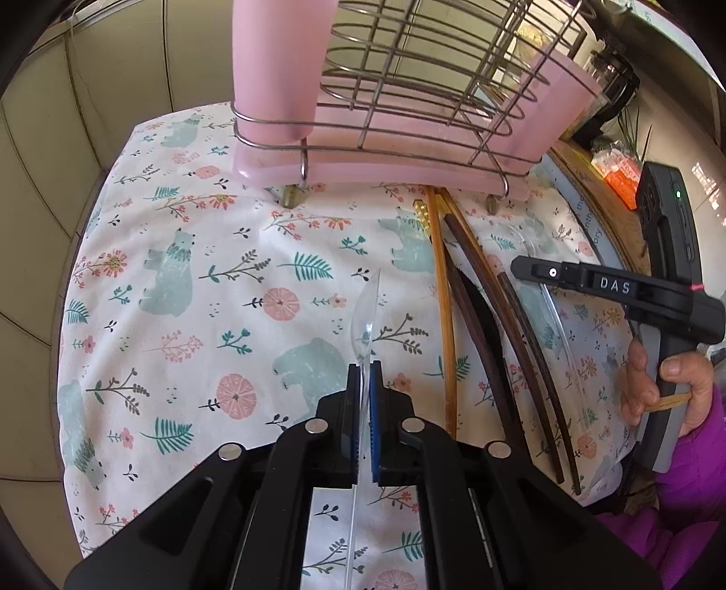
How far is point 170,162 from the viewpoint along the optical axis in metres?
0.176

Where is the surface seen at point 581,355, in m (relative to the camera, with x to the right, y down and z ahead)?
(0.190, 0.049, 0.186)

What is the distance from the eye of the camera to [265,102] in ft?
0.415

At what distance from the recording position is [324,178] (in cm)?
17.1

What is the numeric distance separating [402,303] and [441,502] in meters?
0.130

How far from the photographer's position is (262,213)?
175 mm

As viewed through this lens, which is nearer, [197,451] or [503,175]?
[197,451]

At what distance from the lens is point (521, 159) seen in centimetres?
19.4

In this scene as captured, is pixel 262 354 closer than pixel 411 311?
Yes

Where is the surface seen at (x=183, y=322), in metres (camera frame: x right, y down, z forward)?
(-0.102, 0.013, 0.134)

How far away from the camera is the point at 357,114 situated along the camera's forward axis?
0.195 meters

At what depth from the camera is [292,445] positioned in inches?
2.70

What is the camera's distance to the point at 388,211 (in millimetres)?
206

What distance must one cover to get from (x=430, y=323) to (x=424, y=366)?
0.092ft

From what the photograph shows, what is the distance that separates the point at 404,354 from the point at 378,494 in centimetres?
8.0

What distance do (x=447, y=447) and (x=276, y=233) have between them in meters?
0.155

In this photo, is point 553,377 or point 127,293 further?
point 553,377
